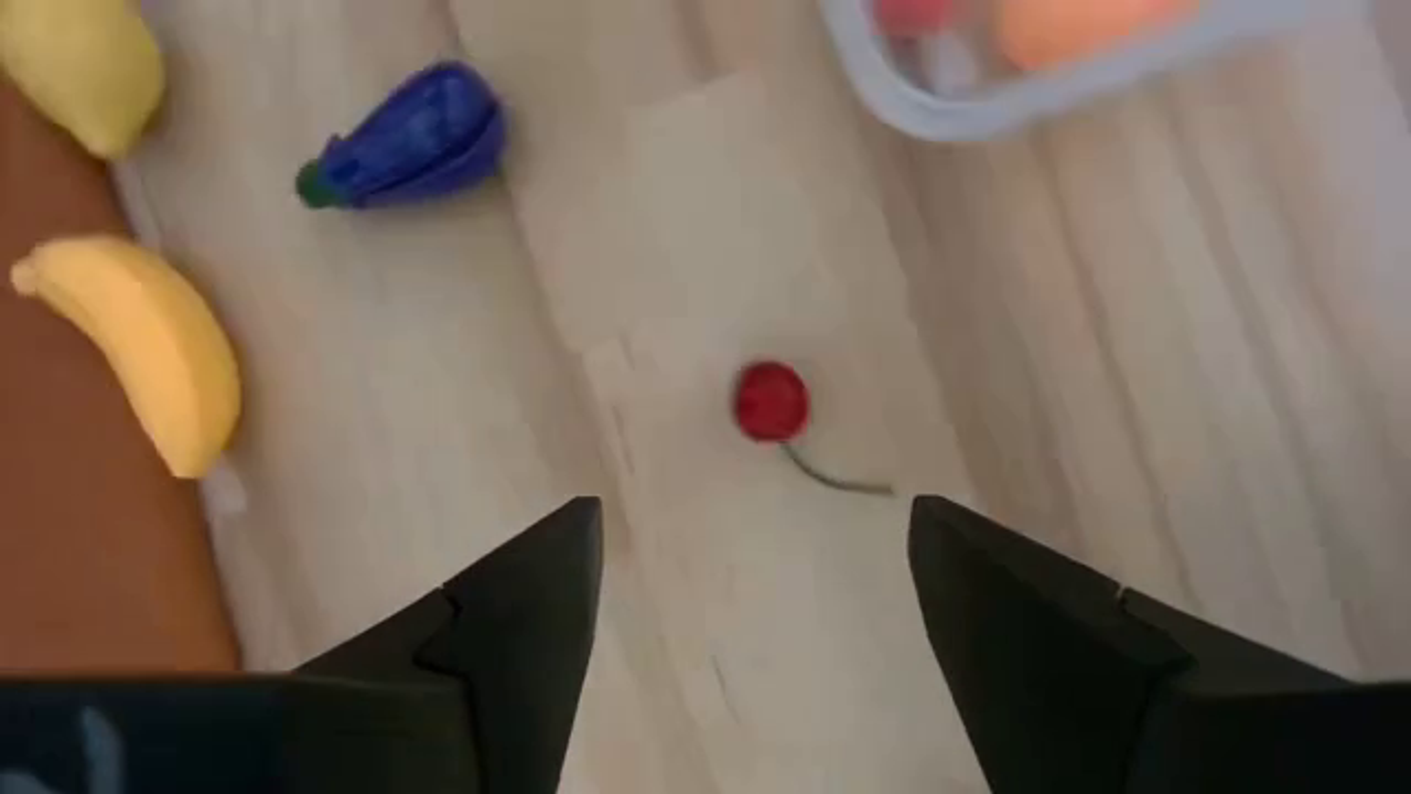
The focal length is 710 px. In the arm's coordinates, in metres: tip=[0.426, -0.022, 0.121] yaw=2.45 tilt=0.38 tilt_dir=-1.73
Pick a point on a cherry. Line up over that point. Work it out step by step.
Cherry: pixel (768, 402)
Where the gripper would land: (812, 446)
Error right in the picture ~ -0.014 m
Error up in the picture ~ 0.015 m
Picture right, in the arm's axes = (cos(yaw), sin(yaw)) = (cos(2.45), sin(2.45)) = (-0.770, 0.638)
Picture up, in the arm's axes = (-sin(yaw), cos(yaw)) = (-0.638, -0.770)
Move = error right * picture right + error up * picture up = -0.014 * (-0.770, 0.638) + 0.015 * (-0.638, -0.770) = (0.001, -0.020) m
Target = tip + move = (0.426, -0.022) + (0.001, -0.020) = (0.427, -0.042) m
Length of the move = sqrt(0.001**2 + (-0.020)**2) = 0.02002 m
Already lined up (within 0.02 m)? 0.02002 >= 0.02, so no
